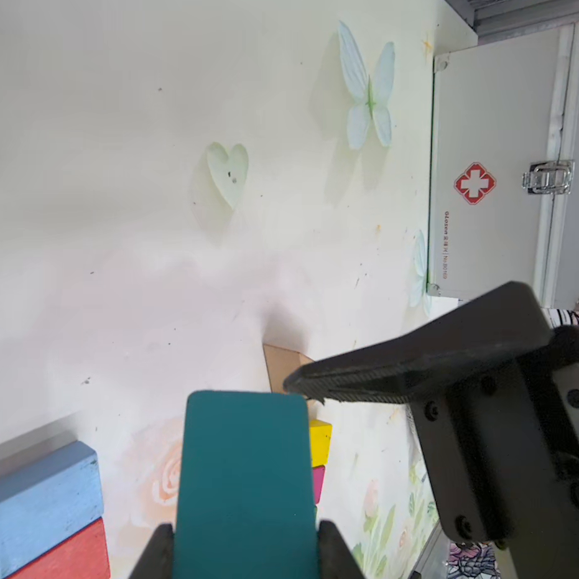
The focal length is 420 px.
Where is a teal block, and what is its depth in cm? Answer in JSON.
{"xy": [247, 563], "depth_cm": 9.0}
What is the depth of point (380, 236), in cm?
39.9
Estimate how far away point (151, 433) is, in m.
0.213
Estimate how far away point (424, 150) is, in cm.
46.2
